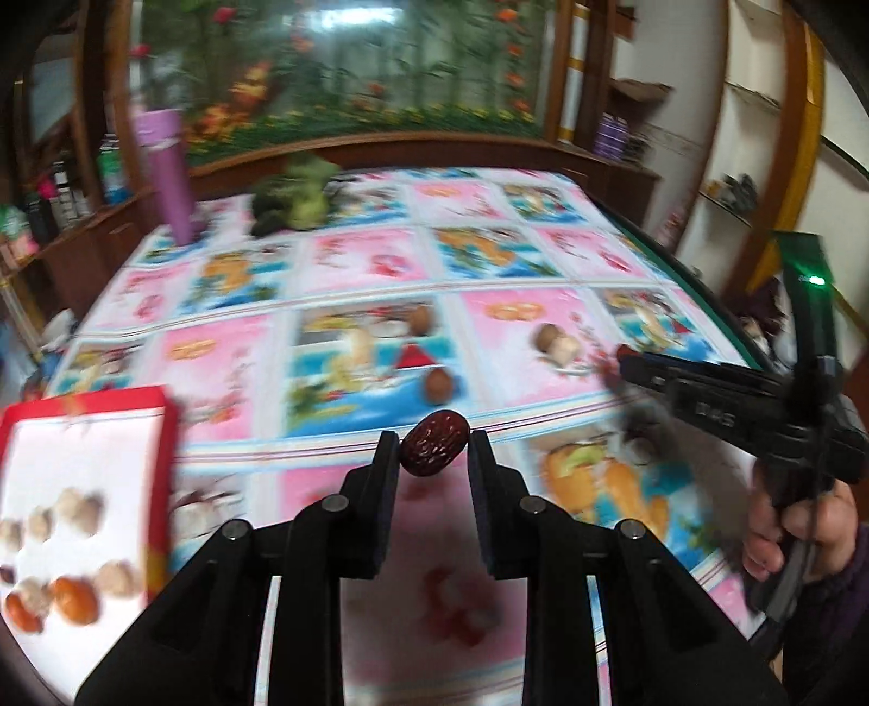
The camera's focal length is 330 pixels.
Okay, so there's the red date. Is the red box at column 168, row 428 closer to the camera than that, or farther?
farther

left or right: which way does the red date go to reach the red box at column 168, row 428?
left

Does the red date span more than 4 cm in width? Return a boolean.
false

